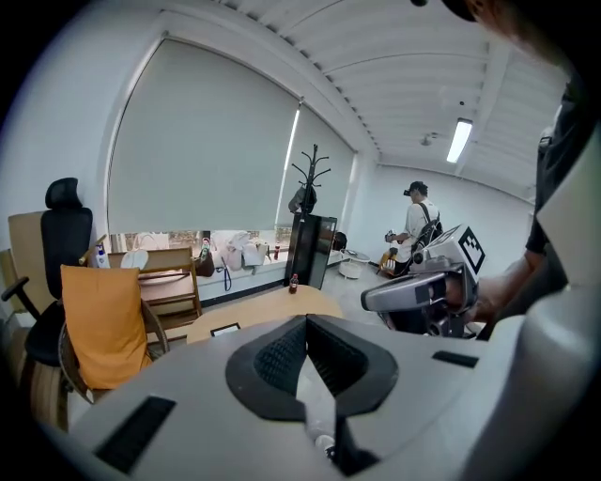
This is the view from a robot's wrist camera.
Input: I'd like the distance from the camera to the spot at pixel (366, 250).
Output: 3.44 m
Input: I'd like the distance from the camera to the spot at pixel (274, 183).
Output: 1.62 m
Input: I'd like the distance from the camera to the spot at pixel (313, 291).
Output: 1.15 m
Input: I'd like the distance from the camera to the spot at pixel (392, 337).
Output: 0.06 m
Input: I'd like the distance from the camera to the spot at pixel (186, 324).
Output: 0.79 m
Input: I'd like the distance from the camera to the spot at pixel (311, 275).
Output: 1.70 m
